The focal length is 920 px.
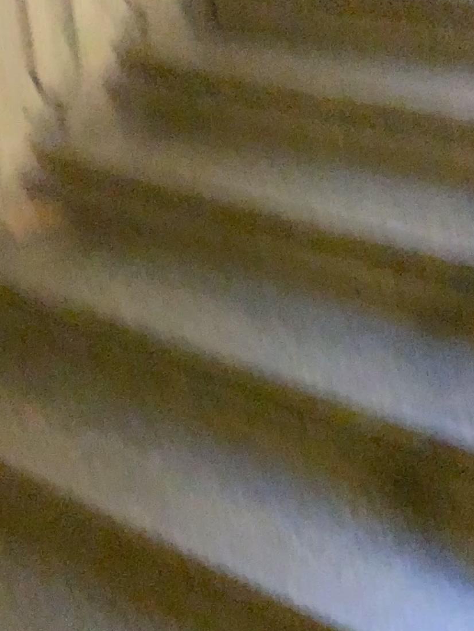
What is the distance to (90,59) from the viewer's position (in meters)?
2.58

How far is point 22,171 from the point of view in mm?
2495

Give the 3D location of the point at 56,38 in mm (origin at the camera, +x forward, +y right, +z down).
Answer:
(2470, -478, -735)

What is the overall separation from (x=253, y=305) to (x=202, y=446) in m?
0.30

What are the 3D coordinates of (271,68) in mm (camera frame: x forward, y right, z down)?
(2189, 82, -586)

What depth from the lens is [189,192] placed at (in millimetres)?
2031

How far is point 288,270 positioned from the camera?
74.9 inches

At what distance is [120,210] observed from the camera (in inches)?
86.2

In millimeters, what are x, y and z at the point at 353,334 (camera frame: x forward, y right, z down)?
(1683, 213, 36)

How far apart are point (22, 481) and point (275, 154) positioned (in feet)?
2.94

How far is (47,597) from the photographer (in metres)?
1.60

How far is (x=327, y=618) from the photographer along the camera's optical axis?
135cm

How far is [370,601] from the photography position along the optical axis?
4.41 feet

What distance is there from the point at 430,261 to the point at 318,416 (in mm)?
361

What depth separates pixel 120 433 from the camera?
1726 millimetres
